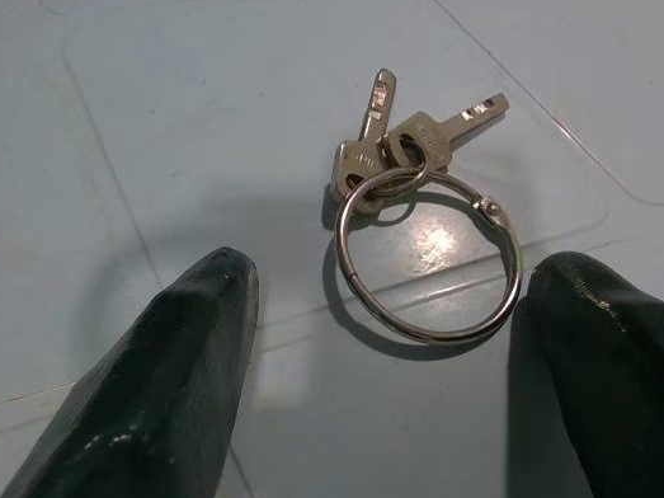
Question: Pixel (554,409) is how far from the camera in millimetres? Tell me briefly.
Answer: 95 millimeters, roughly.

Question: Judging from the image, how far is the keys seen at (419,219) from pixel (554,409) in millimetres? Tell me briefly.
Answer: Roughly 49 millimeters in a straight line.

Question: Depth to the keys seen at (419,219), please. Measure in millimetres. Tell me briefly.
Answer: The depth is 119 millimeters.

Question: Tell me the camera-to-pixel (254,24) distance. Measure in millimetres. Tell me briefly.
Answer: I'd say 153 millimeters.

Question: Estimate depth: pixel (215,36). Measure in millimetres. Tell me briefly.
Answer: Depth: 149 millimeters.

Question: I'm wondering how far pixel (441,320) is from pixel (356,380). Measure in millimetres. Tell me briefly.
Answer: Somewhere around 21 millimeters.

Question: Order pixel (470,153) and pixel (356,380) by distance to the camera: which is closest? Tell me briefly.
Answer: I'd say pixel (356,380).

